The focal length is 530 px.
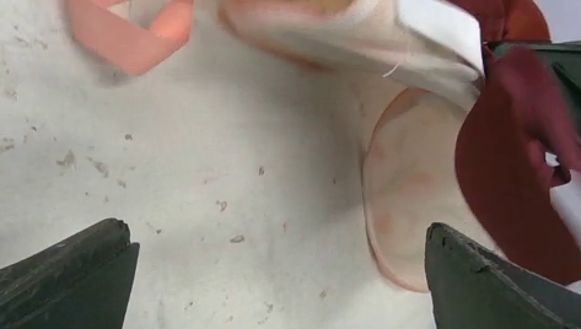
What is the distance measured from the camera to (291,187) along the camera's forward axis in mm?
349

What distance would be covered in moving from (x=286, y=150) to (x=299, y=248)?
0.218ft

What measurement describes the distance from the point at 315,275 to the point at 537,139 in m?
0.183

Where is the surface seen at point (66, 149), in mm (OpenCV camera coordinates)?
(-98, -7, 234)

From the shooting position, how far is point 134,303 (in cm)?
26.0

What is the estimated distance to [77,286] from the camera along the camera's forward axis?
0.363ft

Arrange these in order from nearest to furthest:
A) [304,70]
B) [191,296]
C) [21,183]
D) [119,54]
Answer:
1. [21,183]
2. [119,54]
3. [191,296]
4. [304,70]

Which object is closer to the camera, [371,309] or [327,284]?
[327,284]

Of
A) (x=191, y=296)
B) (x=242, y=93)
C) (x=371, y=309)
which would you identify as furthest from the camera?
(x=371, y=309)

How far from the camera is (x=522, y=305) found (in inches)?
3.33

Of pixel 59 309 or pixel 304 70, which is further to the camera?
pixel 304 70

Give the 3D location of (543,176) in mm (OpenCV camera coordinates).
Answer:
(114, 5, 238)

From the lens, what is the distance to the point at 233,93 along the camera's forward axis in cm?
31.0

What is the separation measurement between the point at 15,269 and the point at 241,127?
0.715ft

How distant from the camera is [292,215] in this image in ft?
1.151

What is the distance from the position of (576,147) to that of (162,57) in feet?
0.667

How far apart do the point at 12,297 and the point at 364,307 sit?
1.170 ft

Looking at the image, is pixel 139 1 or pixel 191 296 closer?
pixel 139 1

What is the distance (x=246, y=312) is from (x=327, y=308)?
0.273 ft

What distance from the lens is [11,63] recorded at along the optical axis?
0.708 feet

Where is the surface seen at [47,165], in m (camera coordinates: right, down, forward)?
(-0.104, 0.000, 0.227)

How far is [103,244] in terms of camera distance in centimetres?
12.4

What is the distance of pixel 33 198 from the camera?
0.223 m
